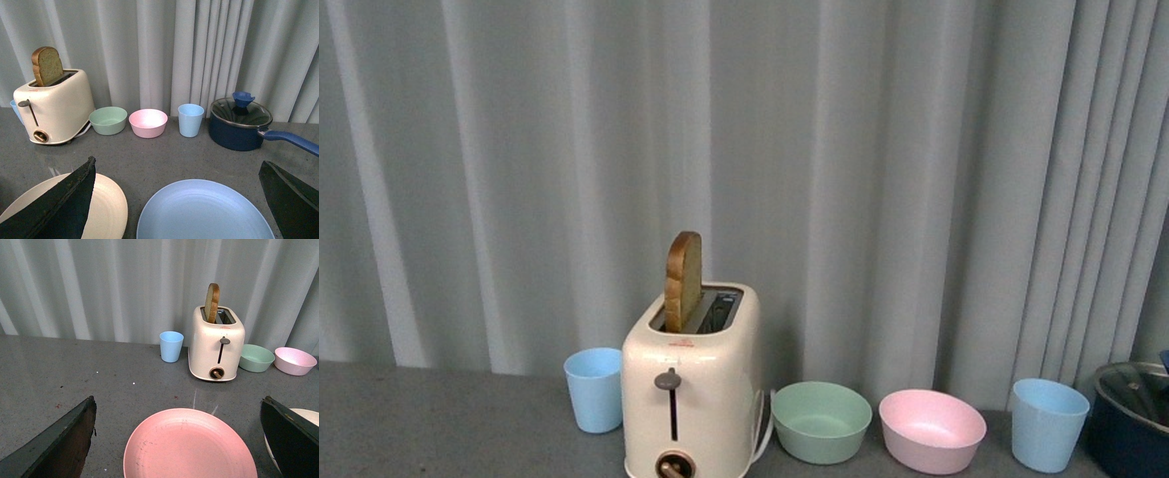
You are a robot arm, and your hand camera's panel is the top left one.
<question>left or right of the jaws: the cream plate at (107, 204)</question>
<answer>left</answer>
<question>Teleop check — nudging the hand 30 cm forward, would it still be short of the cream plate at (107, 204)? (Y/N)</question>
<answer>N.</answer>
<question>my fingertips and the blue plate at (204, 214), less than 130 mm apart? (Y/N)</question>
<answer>N.</answer>
